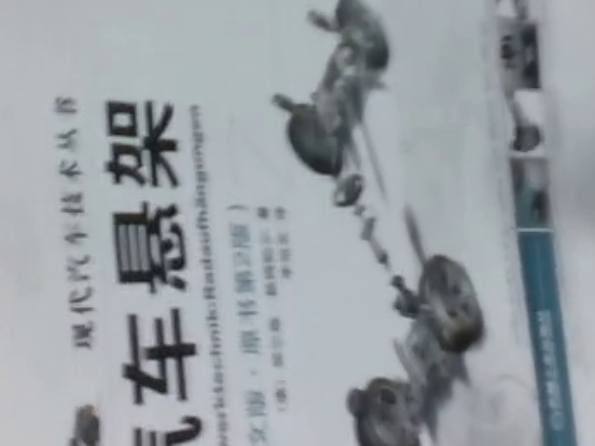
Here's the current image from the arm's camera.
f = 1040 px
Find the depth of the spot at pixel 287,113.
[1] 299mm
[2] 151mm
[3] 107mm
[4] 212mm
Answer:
1
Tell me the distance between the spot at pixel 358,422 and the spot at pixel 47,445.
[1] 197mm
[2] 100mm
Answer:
2
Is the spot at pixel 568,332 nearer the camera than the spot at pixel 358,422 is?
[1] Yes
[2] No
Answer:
2
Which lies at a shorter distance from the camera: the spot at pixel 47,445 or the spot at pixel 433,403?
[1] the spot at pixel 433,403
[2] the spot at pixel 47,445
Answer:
2
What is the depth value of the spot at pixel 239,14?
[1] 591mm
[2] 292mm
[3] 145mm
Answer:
2
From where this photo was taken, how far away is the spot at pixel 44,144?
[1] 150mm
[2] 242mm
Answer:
2
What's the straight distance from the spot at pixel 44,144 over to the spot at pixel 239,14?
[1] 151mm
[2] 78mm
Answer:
2
